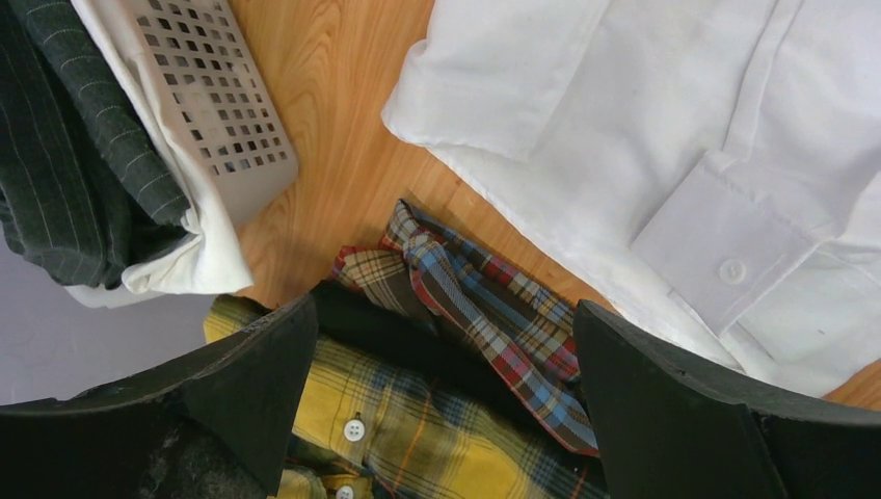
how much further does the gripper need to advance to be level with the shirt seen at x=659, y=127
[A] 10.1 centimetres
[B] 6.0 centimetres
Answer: A
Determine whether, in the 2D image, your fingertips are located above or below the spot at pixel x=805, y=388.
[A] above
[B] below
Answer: A
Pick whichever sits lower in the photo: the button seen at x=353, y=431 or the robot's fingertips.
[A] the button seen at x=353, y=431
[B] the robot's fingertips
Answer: A
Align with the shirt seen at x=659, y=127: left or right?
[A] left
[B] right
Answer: B
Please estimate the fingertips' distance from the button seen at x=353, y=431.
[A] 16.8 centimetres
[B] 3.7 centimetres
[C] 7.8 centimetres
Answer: A
